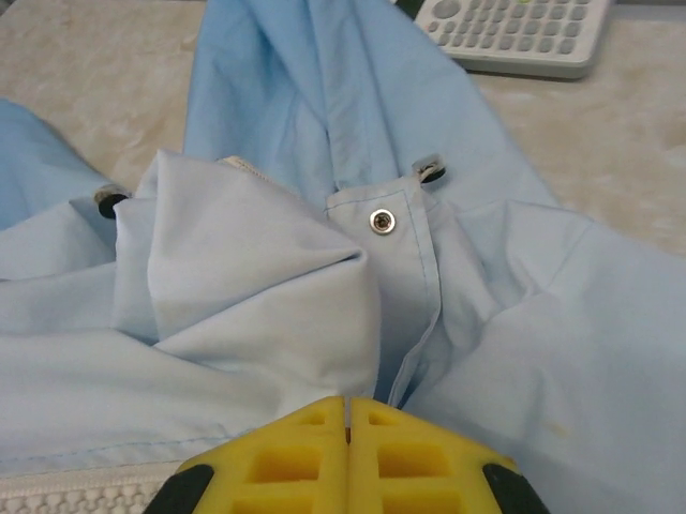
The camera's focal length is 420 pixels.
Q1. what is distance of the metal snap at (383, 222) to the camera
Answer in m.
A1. 0.202 m

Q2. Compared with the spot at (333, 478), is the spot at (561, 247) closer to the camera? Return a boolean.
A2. false

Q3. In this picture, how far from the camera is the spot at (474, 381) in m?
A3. 0.169 m

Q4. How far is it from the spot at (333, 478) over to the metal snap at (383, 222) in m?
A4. 0.151 m

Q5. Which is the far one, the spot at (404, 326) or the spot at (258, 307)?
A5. the spot at (404, 326)

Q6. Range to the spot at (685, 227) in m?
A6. 0.197 m

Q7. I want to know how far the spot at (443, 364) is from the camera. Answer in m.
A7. 0.186 m

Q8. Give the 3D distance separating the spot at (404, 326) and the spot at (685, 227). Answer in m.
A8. 0.142 m

